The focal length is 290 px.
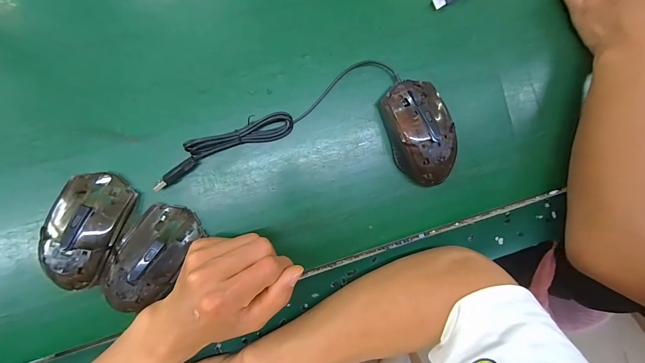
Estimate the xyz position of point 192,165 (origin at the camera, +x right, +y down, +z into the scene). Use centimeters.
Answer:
(-12.6, -1.6, 28.1)

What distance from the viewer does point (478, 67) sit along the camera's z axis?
0.339 metres

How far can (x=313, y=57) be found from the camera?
30.7 centimetres

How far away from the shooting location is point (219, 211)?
296 mm

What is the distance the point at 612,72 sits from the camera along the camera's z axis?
302mm

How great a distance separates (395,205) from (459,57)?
0.617ft

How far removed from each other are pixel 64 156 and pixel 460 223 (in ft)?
1.374

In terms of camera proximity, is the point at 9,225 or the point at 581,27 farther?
the point at 581,27

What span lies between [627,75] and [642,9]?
0.212 ft

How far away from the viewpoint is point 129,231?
0.272 metres

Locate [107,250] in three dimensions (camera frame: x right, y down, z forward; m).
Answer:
(-0.195, 0.062, 0.263)

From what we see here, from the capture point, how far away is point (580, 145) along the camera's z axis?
32.3cm

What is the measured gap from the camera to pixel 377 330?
252mm

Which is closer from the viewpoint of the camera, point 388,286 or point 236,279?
point 236,279

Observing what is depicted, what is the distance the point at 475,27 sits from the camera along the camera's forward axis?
0.339 metres

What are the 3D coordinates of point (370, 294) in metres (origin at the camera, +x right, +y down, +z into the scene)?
(0.044, 0.104, 0.266)

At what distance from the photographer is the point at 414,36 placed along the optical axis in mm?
328

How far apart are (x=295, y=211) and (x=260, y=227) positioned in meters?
0.039

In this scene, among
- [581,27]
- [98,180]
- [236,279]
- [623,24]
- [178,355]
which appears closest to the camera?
[236,279]

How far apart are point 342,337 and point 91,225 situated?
0.244 metres

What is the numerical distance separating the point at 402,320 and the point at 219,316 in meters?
0.151

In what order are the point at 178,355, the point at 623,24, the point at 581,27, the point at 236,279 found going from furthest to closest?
the point at 581,27 > the point at 623,24 > the point at 178,355 > the point at 236,279

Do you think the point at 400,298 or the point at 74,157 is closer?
the point at 400,298
